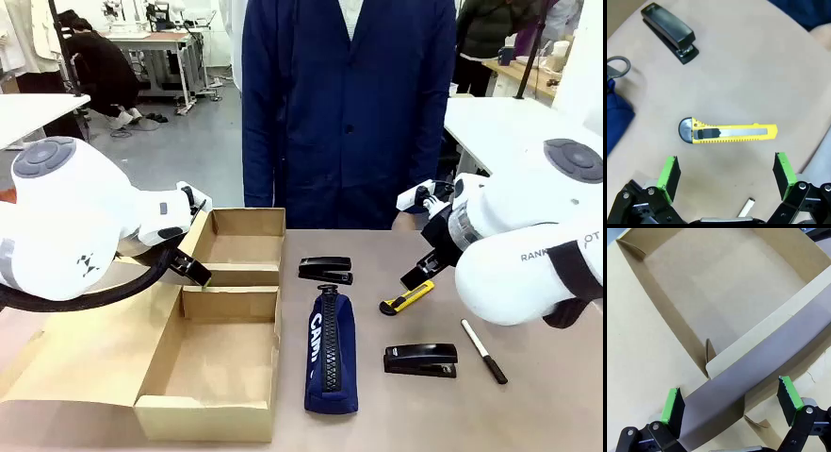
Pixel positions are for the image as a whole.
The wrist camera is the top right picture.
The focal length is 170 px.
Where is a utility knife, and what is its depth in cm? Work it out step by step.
Position in the image: (728, 133)
Edges: (678, 130), (777, 130)
Span in pixels = 777 - 678 = 99 px
Real span ≈ 15.3 cm
Distance from the camera = focal length * real span / span in pixels = 170 * 15.3 / 99 = 26.3 cm
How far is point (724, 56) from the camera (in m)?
0.263
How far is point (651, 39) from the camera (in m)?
0.252
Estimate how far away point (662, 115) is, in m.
0.242
